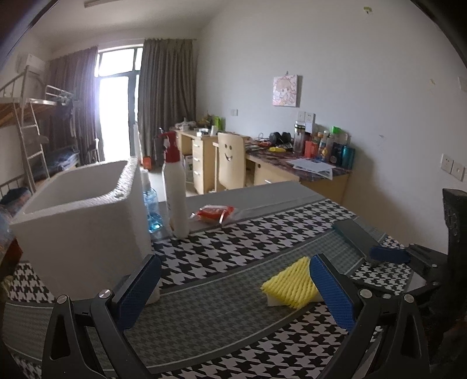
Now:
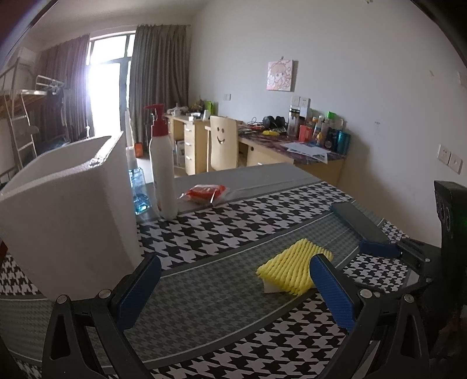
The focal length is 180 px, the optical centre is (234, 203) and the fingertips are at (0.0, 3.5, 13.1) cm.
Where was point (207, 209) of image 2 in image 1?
[216, 229]
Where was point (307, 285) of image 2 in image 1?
[306, 299]
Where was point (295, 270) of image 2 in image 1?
[296, 286]
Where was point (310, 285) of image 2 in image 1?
[309, 299]
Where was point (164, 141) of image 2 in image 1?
[176, 166]
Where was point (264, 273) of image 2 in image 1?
[268, 289]
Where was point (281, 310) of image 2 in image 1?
[282, 321]
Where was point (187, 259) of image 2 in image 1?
[199, 276]
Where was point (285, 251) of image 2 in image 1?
[288, 268]
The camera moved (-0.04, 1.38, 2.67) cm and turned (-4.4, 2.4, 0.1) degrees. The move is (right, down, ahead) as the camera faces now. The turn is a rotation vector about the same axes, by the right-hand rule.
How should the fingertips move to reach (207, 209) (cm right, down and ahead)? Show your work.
Same point in image 1: (216, 229)
Lens distortion: small
Corrected for the turn = (216, 229) rotated by (4.4, -2.4, -0.1) degrees = (209, 215)
Parallax in y = 215 − 209 = 6 px, too small to triangulate
Depth ≈ 35.3 cm
Right of the camera = (x − centre x) × depth / focal length = (207 − 234) × 35.3 / 180 = -5.3 cm
Down from the camera = (y − centre y) × depth / focal length = (209 − 203) × 35.3 / 180 = 1.2 cm
From the fingertips = (right, down, depth) − fingertips = (-5.3, 1.2, 35.3) − (0.0, 3.5, 13.1) = (-5.3, -2.3, 22.2) cm
Would closing now pinch that exact spot? no
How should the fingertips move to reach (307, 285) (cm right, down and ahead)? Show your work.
Same point in image 1: (306, 299)
Lens distortion: too large to triangulate
Depth ≈ 17.9 cm
Right of the camera ≈ 8.4 cm
Down from the camera ≈ 9.4 cm
From the fingertips = (right, down, depth) − fingertips = (8.4, 9.4, 17.9) − (0.0, 3.5, 13.1) = (8.4, 5.9, 4.8) cm
Would closing now pinch that exact spot? no
